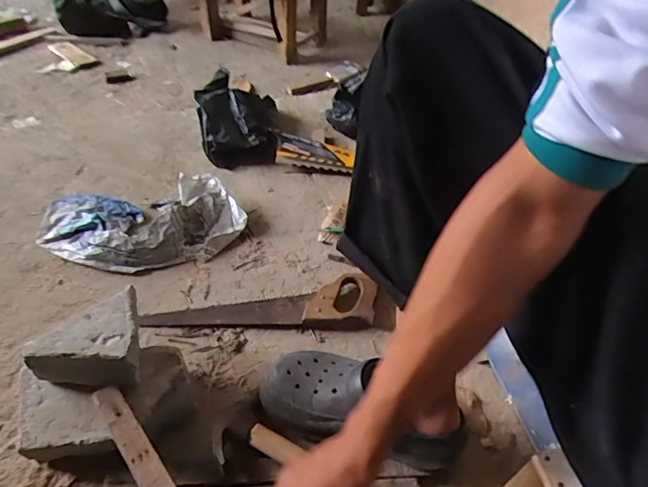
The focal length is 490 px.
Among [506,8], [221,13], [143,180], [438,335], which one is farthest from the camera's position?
[221,13]

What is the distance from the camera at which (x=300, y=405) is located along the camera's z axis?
2.050 ft

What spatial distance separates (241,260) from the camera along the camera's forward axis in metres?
0.872

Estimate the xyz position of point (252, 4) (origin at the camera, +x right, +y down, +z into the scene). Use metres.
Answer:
(-0.240, -0.806, 1.651)

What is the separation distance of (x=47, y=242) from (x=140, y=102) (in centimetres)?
53.1

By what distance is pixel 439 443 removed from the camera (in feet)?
1.969

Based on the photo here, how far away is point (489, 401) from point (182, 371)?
1.437 ft

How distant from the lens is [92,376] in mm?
607

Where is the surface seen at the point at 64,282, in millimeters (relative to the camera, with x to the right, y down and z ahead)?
(-440, 65, 830)

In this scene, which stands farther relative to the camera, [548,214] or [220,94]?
[220,94]

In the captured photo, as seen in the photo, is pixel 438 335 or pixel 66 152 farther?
pixel 66 152

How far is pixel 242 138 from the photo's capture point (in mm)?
1034

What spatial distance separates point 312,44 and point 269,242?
2.977 ft

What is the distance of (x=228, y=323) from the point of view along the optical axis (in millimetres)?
780

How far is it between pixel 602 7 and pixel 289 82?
1.266 meters

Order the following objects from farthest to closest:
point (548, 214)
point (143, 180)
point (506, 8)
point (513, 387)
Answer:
1. point (506, 8)
2. point (143, 180)
3. point (513, 387)
4. point (548, 214)

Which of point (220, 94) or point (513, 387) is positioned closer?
point (513, 387)

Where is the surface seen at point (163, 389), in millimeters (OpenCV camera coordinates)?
(-206, 187, 627)

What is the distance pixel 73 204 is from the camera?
92.2 centimetres

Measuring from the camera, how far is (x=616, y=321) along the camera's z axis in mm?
379

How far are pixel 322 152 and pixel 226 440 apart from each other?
63.0cm

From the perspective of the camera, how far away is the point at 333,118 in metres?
1.100

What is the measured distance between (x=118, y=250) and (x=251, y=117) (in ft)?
1.352
